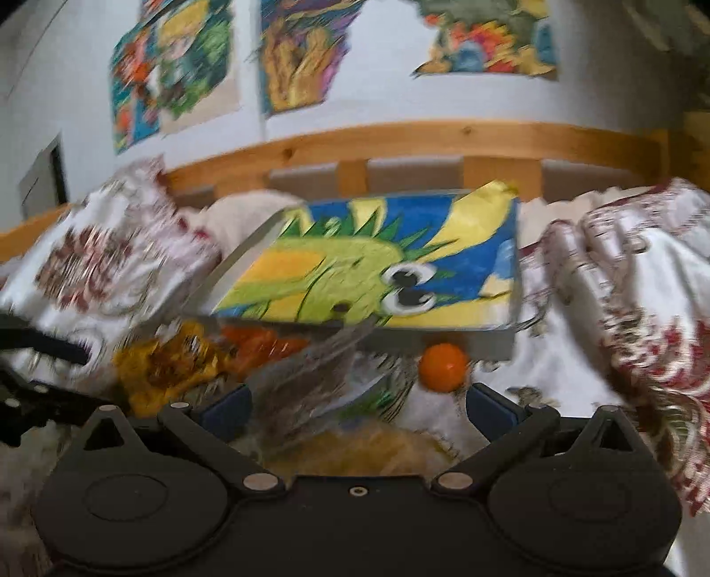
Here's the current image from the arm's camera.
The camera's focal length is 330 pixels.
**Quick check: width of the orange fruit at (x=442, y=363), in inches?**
1.3 inches.

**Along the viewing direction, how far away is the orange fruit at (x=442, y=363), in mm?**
214 millimetres.

